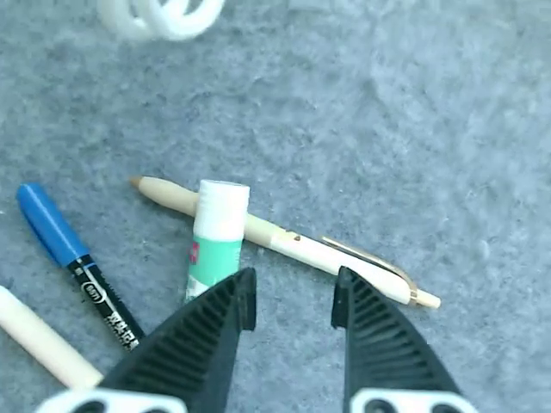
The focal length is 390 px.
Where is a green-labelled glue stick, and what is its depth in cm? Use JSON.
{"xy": [222, 204], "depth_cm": 15.7}
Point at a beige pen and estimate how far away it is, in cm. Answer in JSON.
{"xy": [328, 258], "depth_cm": 16.5}
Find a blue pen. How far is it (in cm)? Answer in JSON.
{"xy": [52, 230], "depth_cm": 16.5}
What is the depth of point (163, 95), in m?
0.178
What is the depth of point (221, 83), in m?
0.179
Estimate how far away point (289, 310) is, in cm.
17.2
